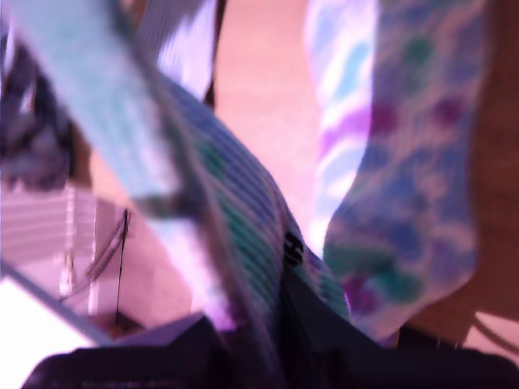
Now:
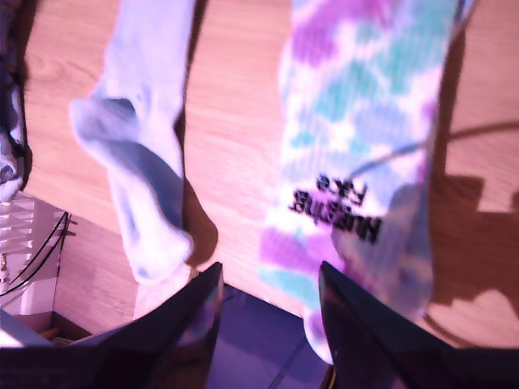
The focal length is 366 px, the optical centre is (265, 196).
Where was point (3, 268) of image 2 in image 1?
[70, 269]
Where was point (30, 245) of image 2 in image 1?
[94, 248]
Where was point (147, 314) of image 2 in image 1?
on the gripper
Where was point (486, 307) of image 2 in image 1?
out of view
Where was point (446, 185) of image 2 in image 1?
[488, 141]
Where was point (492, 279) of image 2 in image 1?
out of view
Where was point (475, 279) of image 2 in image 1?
out of view
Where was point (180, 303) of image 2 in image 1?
on the gripper
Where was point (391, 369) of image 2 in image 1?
on the gripper
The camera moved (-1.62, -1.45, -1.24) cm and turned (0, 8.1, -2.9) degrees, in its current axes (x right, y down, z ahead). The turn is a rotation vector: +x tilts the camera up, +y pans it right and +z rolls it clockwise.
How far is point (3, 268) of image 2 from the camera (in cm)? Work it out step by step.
Match in image 1: (70, 269)
Lens distortion: small
Without the rotation = (70, 269) rotated by (0, -8.1, 2.9) degrees = (-6, 264)
Disparity in x = -6 - 3 = -9 px, too small to triangulate
Depth ≈ 124.1 cm
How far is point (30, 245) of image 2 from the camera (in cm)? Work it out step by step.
Match in image 1: (94, 248)
Lens distortion: small
Without the rotation = (94, 248) rotated by (0, -8.1, 2.9) degrees = (23, 241)
Disparity in x = 23 - 30 = -7 px, too small to triangulate
Depth ≈ 135.4 cm
